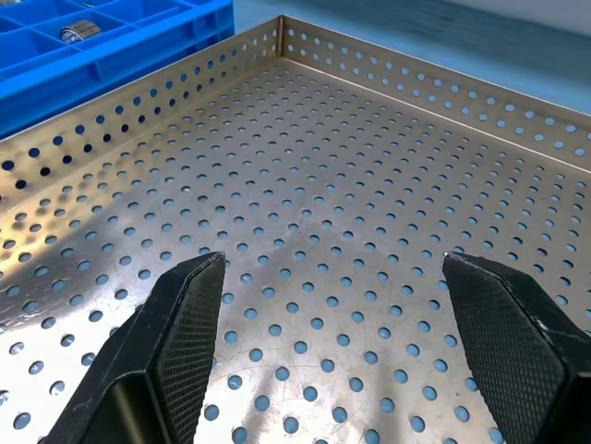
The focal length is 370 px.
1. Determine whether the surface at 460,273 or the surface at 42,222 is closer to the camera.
The surface at 460,273
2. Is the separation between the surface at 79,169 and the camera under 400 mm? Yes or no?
Yes
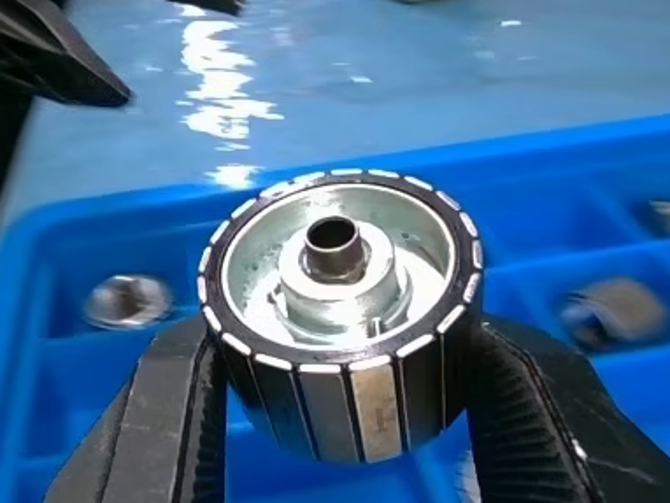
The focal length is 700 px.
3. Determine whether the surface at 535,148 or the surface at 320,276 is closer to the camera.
The surface at 320,276
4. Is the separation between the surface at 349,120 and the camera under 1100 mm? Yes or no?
Yes
